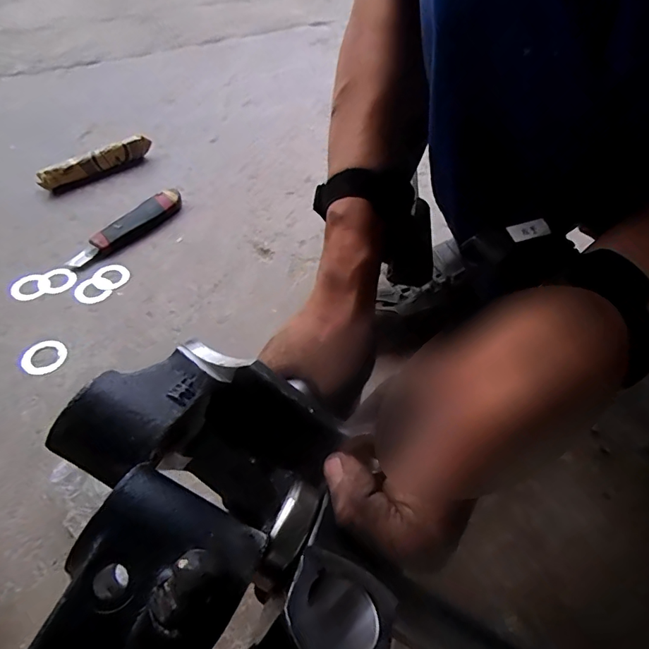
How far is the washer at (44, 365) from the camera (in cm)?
45.1
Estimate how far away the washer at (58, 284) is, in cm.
51.9
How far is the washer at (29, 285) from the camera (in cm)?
51.2
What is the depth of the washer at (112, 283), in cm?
52.8
